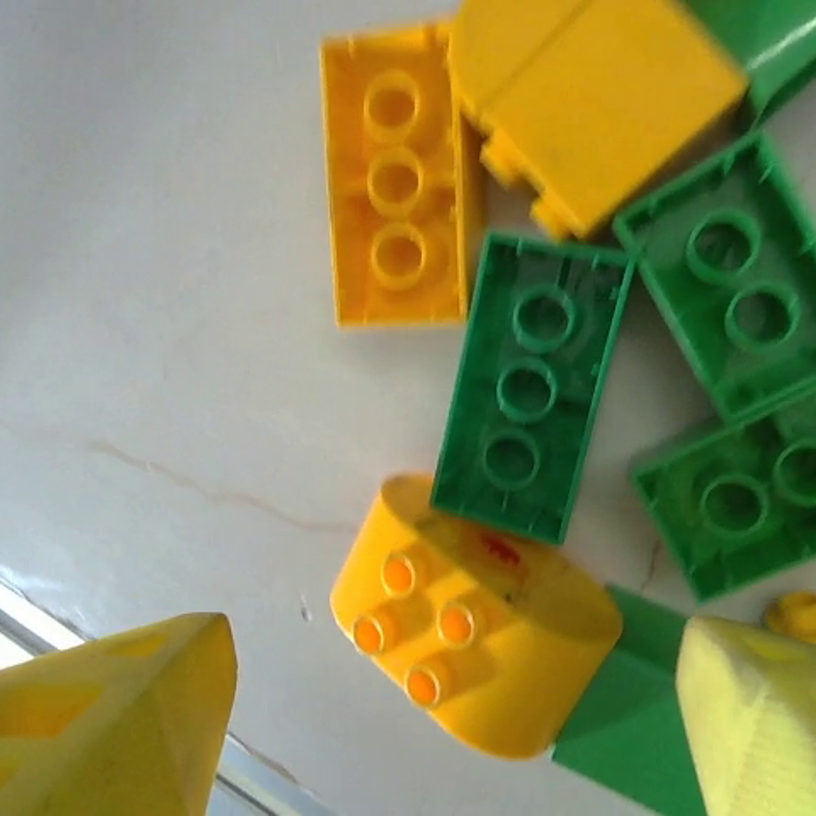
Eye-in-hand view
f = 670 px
Please determine whether the loose bricks at (529, 391) is within 100 mm of the gripper's fingertips in straight-line distance.
Yes.

To get to the loose bricks at (529, 391), what vertical direction in the photo does the round yellow brick at (470, 611) need to move in?
Up.

